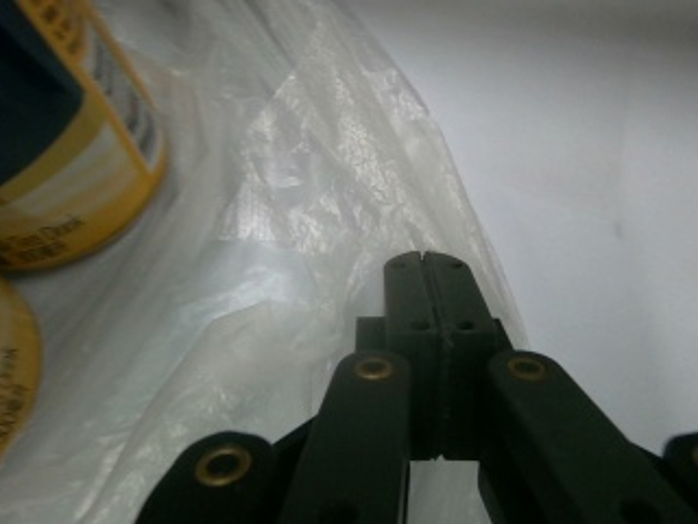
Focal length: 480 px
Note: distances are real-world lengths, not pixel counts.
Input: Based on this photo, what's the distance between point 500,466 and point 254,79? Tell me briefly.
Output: The estimated distance from point 254,79 to point 500,466 is 130 mm.
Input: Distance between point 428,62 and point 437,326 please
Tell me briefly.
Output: Straight-line distance, point 428,62 to point 437,326: 121 mm.
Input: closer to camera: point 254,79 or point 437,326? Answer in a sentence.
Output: Out of point 254,79 and point 437,326, closest to the camera is point 437,326.
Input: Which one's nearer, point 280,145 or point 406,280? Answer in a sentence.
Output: Measured from the camera, the closer of point 280,145 and point 406,280 is point 406,280.
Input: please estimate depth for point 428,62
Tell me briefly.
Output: Looking through the camera, point 428,62 is about 167 mm away.
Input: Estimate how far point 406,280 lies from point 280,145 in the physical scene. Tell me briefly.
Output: distance from point 280,145 to point 406,280 is roughly 62 mm
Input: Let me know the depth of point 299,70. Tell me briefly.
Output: The range from the camera to point 299,70 is 153 mm.
